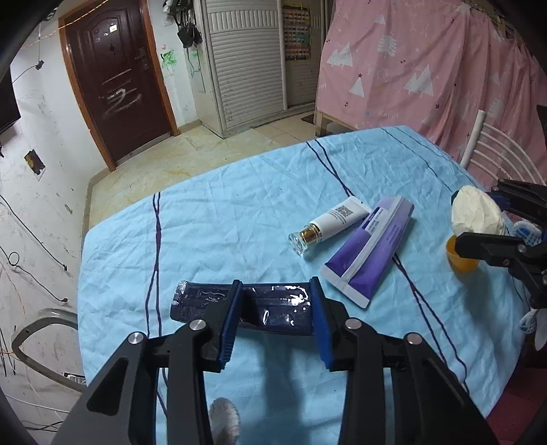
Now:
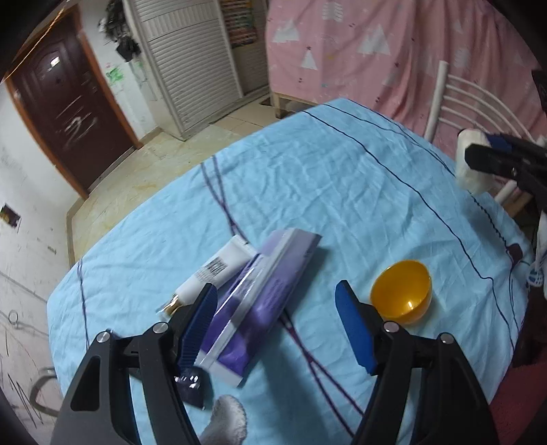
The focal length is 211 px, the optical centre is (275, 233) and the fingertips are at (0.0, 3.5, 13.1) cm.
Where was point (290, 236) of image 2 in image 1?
[399, 200]
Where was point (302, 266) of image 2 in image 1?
[406, 222]
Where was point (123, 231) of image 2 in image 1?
[226, 175]
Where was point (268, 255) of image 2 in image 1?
[386, 208]
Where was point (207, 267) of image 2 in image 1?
[337, 210]
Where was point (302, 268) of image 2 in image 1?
[406, 223]
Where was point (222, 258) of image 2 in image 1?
[346, 207]
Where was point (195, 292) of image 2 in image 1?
[330, 225]
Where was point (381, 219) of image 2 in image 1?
[443, 210]
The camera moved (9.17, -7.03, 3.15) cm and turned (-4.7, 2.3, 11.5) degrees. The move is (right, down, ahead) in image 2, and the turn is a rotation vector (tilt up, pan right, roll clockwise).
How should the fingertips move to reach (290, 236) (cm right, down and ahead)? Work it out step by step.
Same point in image 1: (399, 200)
Lens distortion: too large to triangulate
Depth by eye ≈ 14.2 cm
Right of the camera = (x − centre x) × depth ÷ focal length = (290 − 275) × 14.2 ÷ 211 = 1.0 cm
Down from the camera = (y − centre y) × depth ÷ focal length = (236 − 233) × 14.2 ÷ 211 = 0.2 cm
Offset = (right, down, depth) − fingertips = (1.0, 0.2, 14.2) − (0.0, 3.5, 13.1) = (1.0, -3.3, 1.1) cm
Would the fingertips close on that exact spot? no
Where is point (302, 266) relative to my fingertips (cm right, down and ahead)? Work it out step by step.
Same point in image 1: (406, 222)
Lens distortion: too large to triangulate
Depth by eye ≈ 13.7 cm
Right of the camera = (x − centre x) × depth ÷ focal length = (302 − 275) × 13.7 ÷ 211 = 1.8 cm
Down from the camera = (y − centre y) × depth ÷ focal length = (266 − 233) × 13.7 ÷ 211 = 2.1 cm
Offset = (right, down, depth) − fingertips = (1.8, 2.1, 13.7) − (0.0, 3.5, 13.1) = (1.8, -1.4, 0.6) cm
Would the fingertips close on that exact spot? maybe
